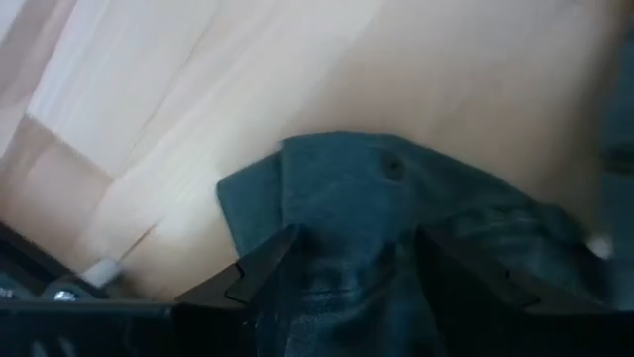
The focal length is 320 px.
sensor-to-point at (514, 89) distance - 120 mm.
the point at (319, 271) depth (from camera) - 108 mm.
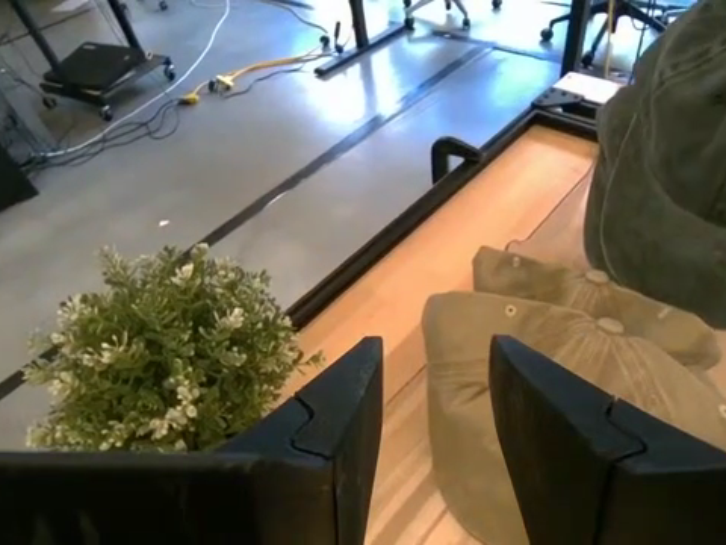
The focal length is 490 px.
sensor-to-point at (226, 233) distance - 2047 mm.
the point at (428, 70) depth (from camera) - 2891 mm.
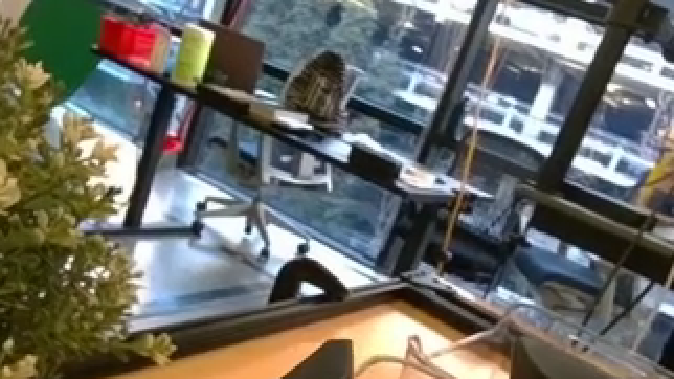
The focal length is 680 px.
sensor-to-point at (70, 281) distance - 253 mm.
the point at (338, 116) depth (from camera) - 2869 mm.
